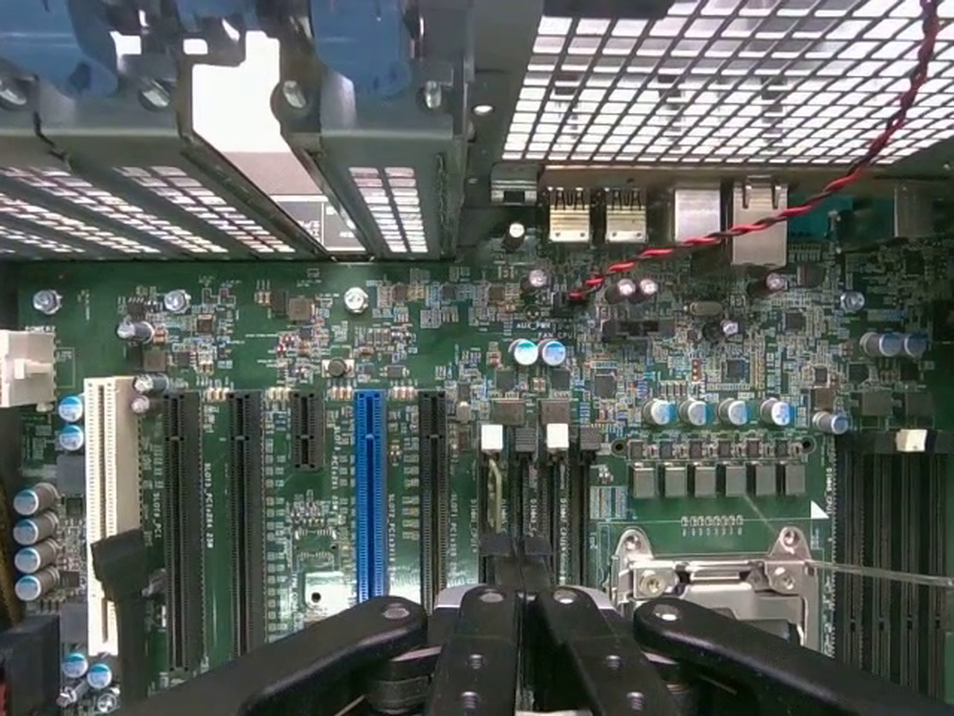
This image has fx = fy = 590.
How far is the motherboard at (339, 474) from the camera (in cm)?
18.9
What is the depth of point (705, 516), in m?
0.200
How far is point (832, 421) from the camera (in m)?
0.195
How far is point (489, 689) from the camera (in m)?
0.076
